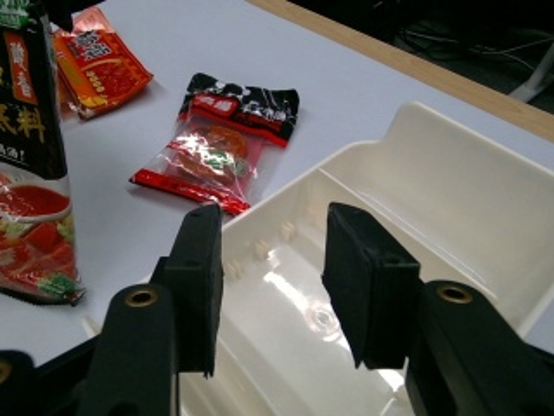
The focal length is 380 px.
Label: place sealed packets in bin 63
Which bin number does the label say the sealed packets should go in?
Bin 63
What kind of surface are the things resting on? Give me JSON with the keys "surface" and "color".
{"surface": "tabletop", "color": "pale grey-white"}
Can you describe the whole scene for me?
Two black gripper fingers reach over an open cream plastic container with a divider, set on a pale tabletop. Colourful food packets lie to the left and behind it, including a small one with a clear window and a larger black one with red pictures. Beyond the table's wooden-looking edge, it's dark with some cables visible.
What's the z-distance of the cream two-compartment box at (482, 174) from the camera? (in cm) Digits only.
24.2
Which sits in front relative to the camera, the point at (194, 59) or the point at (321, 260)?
point at (321, 260)
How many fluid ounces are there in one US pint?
16 fluid ounces
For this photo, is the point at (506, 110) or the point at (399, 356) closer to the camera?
point at (399, 356)
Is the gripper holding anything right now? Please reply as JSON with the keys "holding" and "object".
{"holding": false, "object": null}
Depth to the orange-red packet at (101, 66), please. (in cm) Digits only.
40.9
